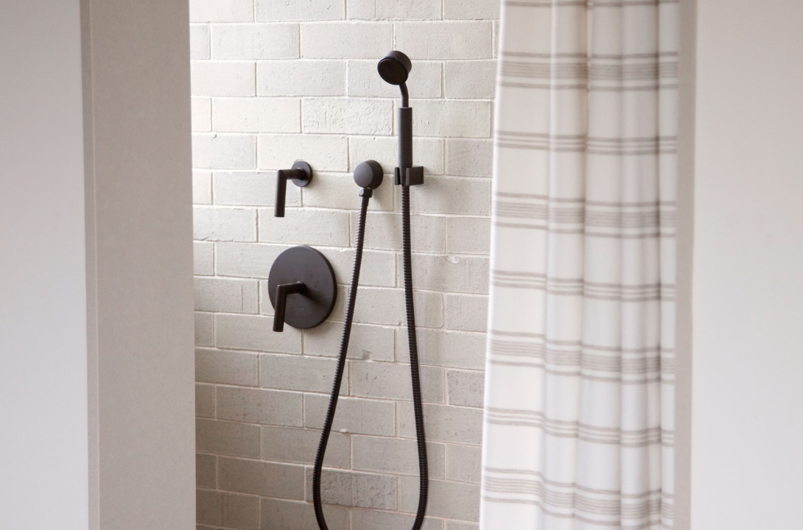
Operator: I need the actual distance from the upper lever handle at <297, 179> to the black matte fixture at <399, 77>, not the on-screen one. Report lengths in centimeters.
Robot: 32.6 centimeters.
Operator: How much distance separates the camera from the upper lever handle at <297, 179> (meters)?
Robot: 2.359 meters.
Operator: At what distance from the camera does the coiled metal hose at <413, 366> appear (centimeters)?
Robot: 228.9 centimeters.
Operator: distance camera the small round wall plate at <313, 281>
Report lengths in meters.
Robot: 2.384 meters.
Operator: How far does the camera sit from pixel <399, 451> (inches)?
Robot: 93.2 inches.
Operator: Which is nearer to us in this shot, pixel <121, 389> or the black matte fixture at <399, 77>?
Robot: Pixel <121, 389>.
